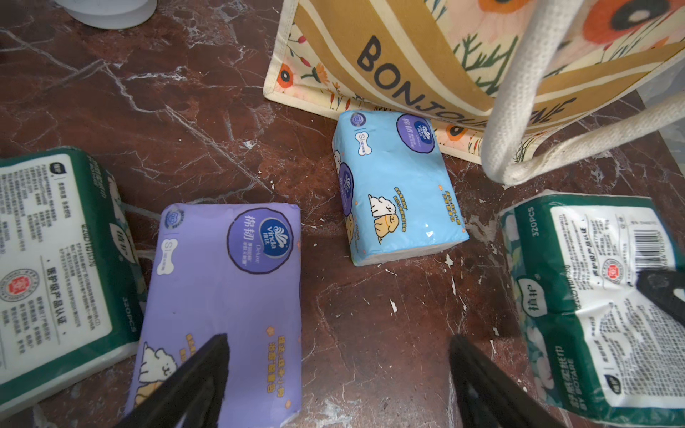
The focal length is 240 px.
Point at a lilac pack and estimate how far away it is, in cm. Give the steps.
Position in the image: (224, 283)
Edge pixels: (145, 315), (300, 315)
Size in pixels = 300 - 145 = 155 px
Actual size ≈ 9.4 cm
Depth = focal length × actual size / size in pixels = 240 × 9.4 / 155 = 14.6 cm
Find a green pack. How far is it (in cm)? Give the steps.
Position in the image: (70, 268)
Edge pixels: (72, 148), (72, 383)
Size in pixels = 383 - 148 = 235 px
Actual size ≈ 14.1 cm
Depth = focal length × actual size / size in pixels = 240 × 14.1 / 235 = 14.4 cm
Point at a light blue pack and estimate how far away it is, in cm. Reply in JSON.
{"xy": [400, 207], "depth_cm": 20.5}
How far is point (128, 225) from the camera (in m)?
0.209
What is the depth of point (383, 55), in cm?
17.4
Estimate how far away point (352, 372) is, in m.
0.213
